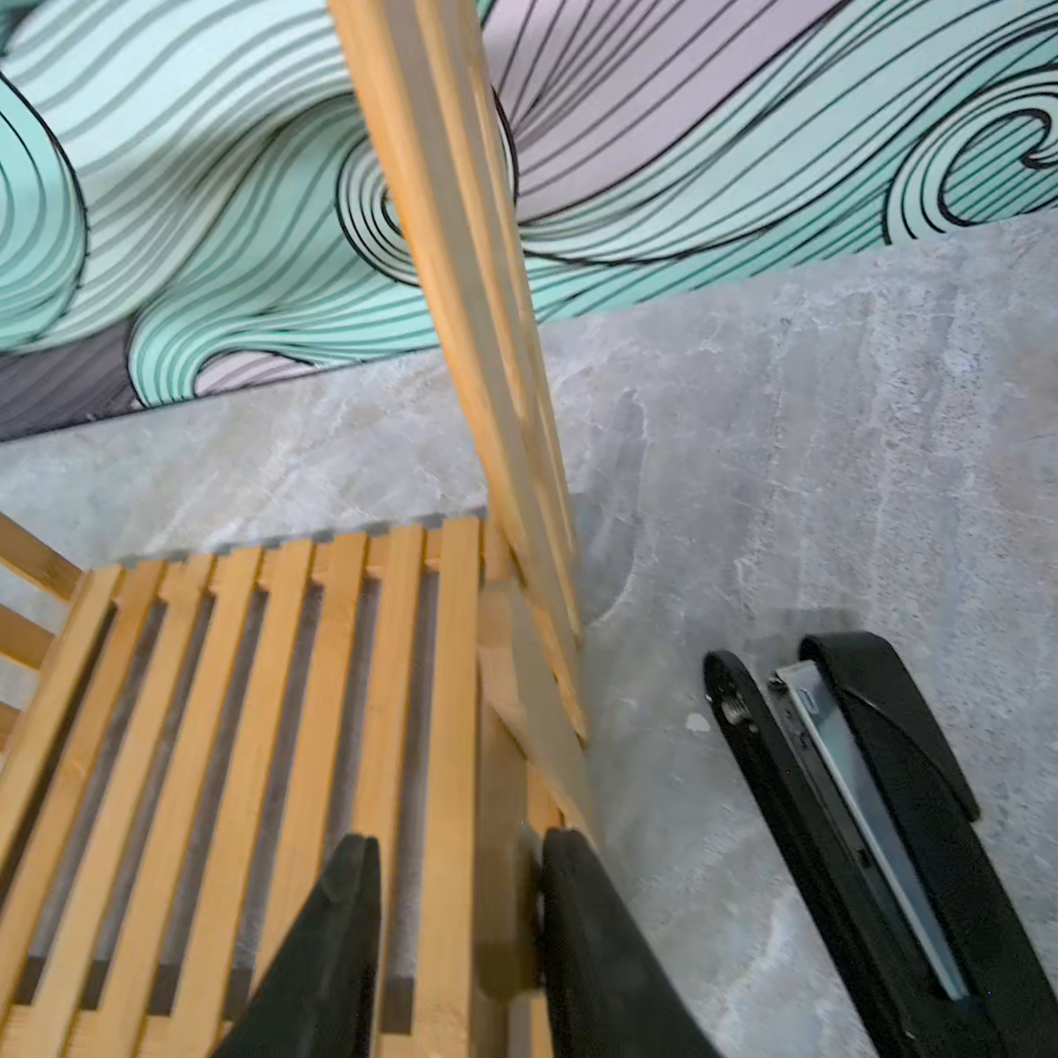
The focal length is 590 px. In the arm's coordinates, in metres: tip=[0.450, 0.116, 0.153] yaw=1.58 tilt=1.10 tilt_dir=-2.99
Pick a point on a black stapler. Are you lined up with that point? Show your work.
Black stapler: at (869, 823)
Where the gripper would land, going straight down: (563, 922)
Offset right in the picture ≈ 0.100 m
Offset up in the picture ≈ 0.023 m
Picture right, in the arm's axes = (cos(yaw), sin(yaw)) = (cos(1.58), sin(1.58)) = (-0.009, 1.000)
Picture up, in the arm's axes = (-sin(yaw), cos(yaw)) = (-1.000, -0.009)
Move = offset right * picture right + offset up * picture up = 0.100 * (-0.009, 1.000) + 0.023 * (-1.000, -0.009) = (-0.024, 0.100) m
New position = tip + move = (0.450, 0.116) + (-0.024, 0.100) = (0.426, 0.216) m
Length of the move = sqrt((-0.024)^2 + 0.100^2) = 0.103 m
Lined up (within 0.02 m)? 0.103 >= 0.02, so no
